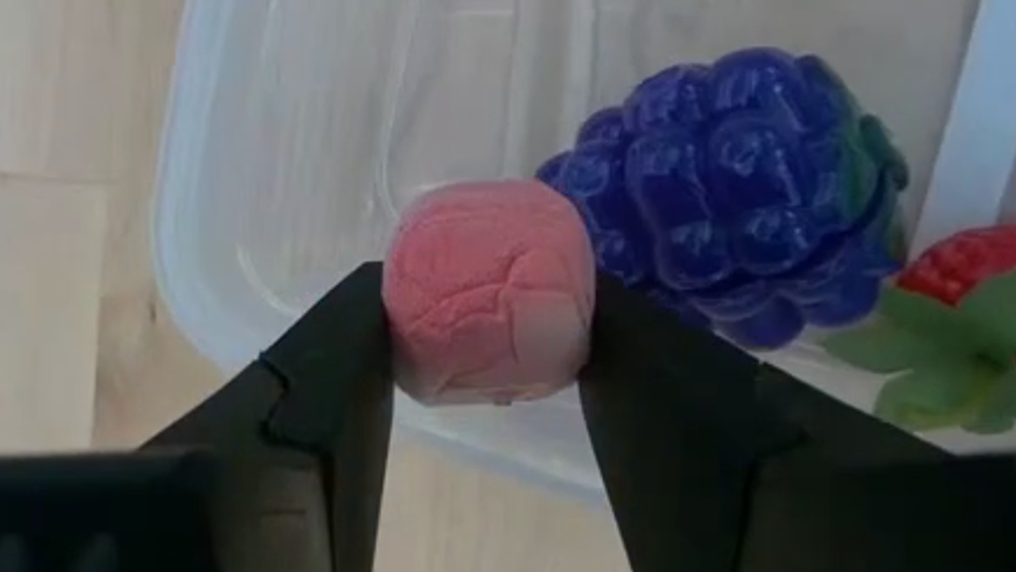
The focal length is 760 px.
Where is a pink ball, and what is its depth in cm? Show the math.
Location: (489, 274)
Edge pixels: (489, 183), (489, 400)
Size in the image = 400 - 183 = 217 px
Physical size ≈ 2.7 cm
Depth = focal length · physical size / size in the image = 760 · 2.7 / 217 = 9.5 cm
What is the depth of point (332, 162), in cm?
17.5
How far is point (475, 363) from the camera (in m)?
0.090
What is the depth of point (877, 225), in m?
0.108
